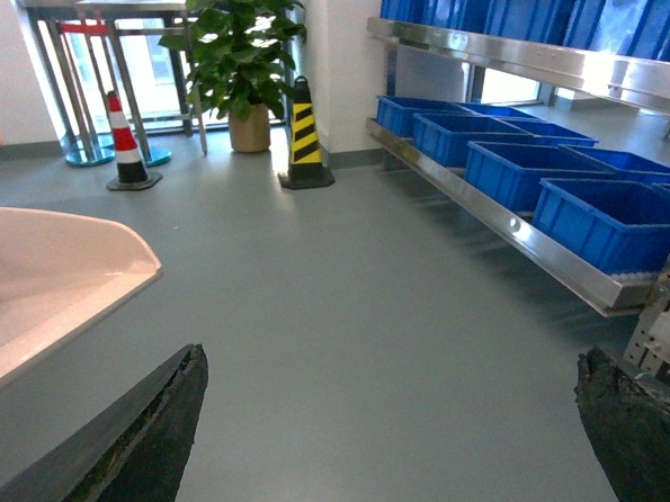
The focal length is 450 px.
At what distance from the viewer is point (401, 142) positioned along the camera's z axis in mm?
2343

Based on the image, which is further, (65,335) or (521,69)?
(521,69)

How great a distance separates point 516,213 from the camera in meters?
1.62

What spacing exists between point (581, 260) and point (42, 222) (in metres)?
1.37

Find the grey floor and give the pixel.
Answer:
[374,306]

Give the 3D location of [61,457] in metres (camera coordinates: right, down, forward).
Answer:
(-0.041, 0.031, 0.069)

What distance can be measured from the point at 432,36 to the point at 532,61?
0.64 meters

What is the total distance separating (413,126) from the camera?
2.35m

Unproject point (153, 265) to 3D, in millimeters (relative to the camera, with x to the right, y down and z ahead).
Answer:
(-115, 9, 289)

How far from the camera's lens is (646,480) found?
7.7 cm

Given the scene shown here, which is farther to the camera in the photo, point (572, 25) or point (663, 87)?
point (572, 25)

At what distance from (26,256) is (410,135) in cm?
225.8

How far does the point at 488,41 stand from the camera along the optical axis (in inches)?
60.97

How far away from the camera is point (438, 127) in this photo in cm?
203.6

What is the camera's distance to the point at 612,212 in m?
1.65

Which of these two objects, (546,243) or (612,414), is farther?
(546,243)

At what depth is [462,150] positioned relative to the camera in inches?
79.02

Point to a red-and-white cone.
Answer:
(127,149)
